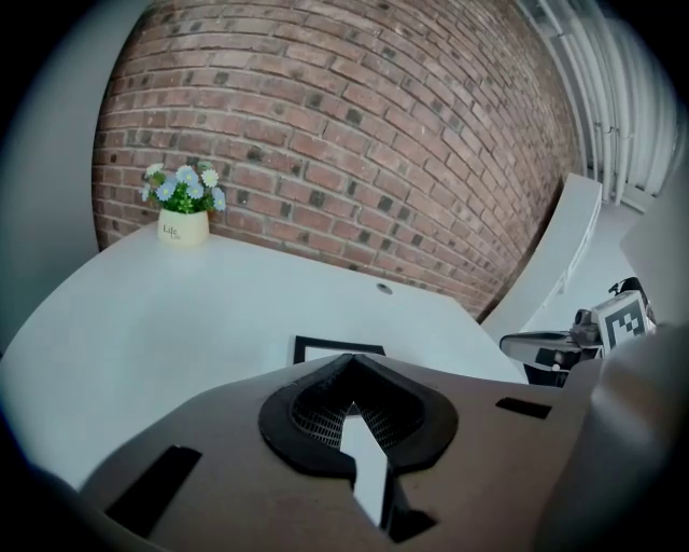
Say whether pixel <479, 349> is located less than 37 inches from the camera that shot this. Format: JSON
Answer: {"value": true}
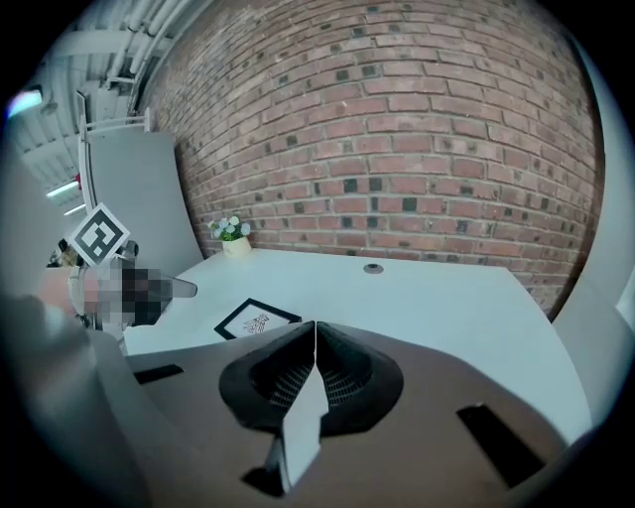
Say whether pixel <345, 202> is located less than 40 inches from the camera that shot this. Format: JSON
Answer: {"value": true}
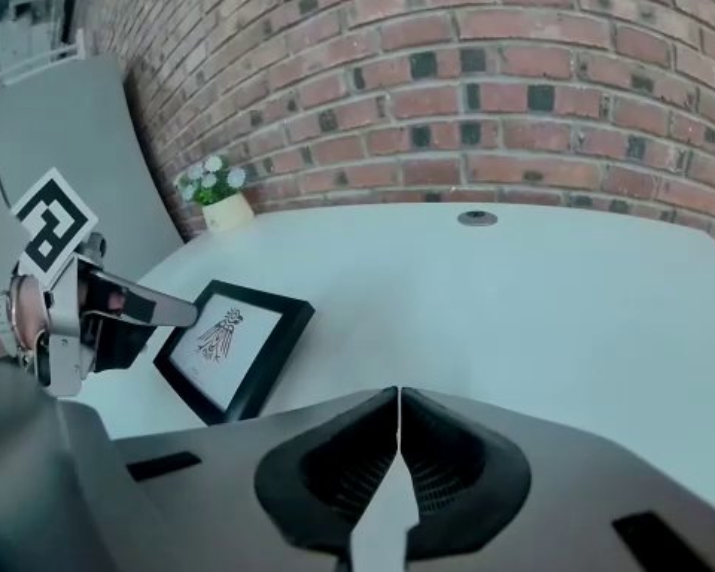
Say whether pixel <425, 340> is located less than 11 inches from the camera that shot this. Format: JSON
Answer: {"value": true}
